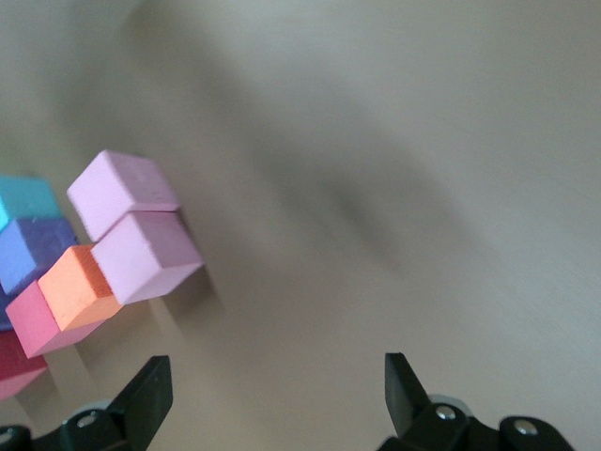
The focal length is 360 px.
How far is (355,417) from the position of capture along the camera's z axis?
0.309 m

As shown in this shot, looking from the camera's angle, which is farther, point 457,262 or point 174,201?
point 174,201

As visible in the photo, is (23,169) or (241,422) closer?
(241,422)

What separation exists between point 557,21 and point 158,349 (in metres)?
0.450

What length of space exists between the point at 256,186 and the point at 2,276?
291 mm

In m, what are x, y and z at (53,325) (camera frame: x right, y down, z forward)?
(-0.245, 0.097, 0.353)

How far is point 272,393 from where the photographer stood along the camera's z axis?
1.105 feet

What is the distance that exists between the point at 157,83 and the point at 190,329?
0.846ft

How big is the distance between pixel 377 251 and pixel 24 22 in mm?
514

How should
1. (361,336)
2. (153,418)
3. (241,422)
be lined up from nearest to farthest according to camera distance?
(153,418) < (361,336) < (241,422)

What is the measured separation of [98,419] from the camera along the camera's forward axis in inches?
4.03

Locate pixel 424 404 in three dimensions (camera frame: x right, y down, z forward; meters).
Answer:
(0.038, 0.055, 0.113)

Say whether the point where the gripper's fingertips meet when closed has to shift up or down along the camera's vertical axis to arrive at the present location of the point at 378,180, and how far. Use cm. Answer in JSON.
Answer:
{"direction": "up", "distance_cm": 9.8}

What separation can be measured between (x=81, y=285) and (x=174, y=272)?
0.091 metres

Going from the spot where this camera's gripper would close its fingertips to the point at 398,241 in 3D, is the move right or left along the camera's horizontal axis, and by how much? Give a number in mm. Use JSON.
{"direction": "right", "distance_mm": 88}

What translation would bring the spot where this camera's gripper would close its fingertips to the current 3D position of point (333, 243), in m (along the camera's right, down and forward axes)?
(0.038, -0.045, 0.149)

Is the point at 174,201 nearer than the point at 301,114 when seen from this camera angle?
No

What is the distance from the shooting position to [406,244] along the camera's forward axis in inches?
11.49

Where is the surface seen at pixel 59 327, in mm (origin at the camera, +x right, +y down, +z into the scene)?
(-238, 98, 352)

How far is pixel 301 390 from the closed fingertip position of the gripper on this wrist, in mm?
185

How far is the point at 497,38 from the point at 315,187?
176mm

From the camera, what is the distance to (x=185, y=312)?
14.59 inches

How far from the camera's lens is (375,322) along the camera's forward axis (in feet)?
0.991

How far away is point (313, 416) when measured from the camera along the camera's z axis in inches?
12.73

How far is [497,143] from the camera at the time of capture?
26.7cm

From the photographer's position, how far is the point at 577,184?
0.820 ft

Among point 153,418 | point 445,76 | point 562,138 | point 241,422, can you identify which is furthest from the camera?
point 241,422
